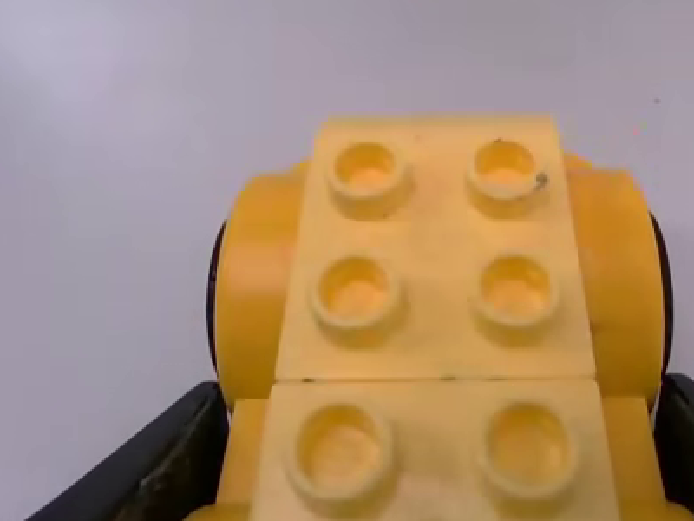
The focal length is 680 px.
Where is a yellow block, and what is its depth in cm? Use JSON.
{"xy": [243, 441], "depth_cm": 7.8}
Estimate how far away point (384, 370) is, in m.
0.066
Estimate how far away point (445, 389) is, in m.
0.064
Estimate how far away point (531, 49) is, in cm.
15.2
